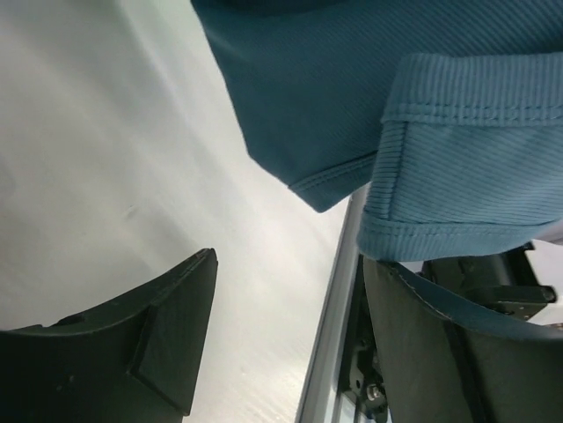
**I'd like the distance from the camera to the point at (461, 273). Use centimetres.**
28.2cm

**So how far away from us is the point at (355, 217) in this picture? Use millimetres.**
452mm

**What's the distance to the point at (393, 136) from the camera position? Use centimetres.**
10.4cm

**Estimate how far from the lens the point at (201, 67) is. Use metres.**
0.284m

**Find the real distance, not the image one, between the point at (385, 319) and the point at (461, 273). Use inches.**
8.0in

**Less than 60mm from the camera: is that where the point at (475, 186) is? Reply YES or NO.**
NO

